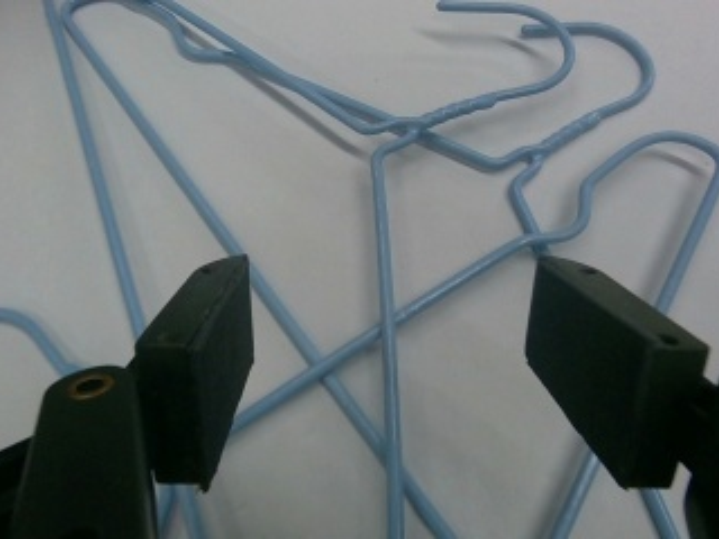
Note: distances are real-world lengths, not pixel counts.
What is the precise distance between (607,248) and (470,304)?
57 millimetres

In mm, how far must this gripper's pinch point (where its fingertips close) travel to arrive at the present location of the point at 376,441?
61

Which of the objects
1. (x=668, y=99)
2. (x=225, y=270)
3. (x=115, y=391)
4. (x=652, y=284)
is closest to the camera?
(x=115, y=391)

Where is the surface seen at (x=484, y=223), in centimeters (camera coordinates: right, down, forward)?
(4.7, -1.7, 18.6)

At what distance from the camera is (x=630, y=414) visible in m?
0.075

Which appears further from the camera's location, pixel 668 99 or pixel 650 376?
pixel 668 99

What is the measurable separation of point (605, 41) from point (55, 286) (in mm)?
255

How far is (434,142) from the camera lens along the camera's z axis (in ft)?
0.657

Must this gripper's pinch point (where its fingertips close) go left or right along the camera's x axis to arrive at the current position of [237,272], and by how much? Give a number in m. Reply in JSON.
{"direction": "left", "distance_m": 0.028}

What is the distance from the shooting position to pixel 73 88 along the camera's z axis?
0.207 meters

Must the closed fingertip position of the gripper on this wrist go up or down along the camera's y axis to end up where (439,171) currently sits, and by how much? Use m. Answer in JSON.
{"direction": "up", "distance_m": 0.045}

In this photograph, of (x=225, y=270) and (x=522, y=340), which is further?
(x=522, y=340)

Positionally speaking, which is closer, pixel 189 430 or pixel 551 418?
pixel 189 430

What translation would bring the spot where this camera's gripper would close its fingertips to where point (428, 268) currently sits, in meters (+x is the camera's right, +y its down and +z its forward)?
(0.019, -0.007, 0.065)

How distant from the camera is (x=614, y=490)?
148 mm

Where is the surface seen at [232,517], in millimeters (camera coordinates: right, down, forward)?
(-37, 73, 142)

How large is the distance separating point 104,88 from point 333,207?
118 millimetres

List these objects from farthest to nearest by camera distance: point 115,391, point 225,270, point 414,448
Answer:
point 414,448, point 225,270, point 115,391

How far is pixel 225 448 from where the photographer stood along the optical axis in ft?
0.492

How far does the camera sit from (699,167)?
0.651 ft

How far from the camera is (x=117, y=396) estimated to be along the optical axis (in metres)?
0.063

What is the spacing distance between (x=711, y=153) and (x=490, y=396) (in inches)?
5.41

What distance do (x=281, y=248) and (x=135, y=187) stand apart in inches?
2.55

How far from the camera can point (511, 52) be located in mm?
223

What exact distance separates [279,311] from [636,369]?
116 mm

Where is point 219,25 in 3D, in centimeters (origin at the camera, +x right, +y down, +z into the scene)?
(-6.6, -11.5, 22.7)

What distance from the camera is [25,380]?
15.8cm
